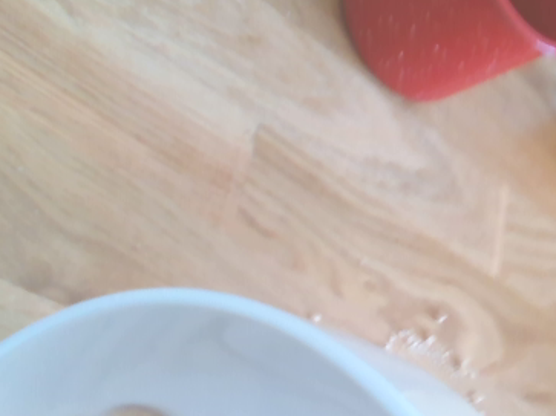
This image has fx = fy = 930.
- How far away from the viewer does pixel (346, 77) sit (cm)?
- 39 cm
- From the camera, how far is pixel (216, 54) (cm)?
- 35 cm
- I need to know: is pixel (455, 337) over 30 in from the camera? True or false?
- false
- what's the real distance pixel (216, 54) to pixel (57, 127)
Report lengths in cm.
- 7 cm
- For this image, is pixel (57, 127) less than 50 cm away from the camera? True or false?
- true
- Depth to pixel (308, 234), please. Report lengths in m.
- 0.36 m
